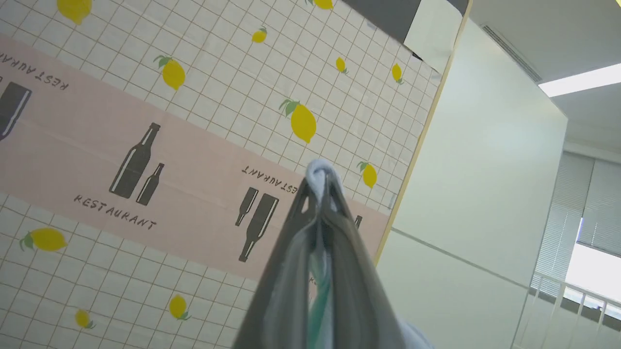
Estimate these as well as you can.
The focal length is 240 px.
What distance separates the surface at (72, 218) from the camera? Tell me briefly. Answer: 50.3 cm from the camera.
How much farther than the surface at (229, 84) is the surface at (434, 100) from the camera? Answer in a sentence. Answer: It's 20.4 cm farther away.
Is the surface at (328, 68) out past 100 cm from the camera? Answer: No.
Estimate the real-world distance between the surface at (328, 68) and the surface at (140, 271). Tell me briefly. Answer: Straight line: 71.2 cm.
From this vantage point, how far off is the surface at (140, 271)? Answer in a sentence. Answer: Its depth is about 53.6 cm.
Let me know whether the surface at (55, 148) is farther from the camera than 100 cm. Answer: No.
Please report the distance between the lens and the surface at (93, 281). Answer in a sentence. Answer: The depth is 50.9 cm.
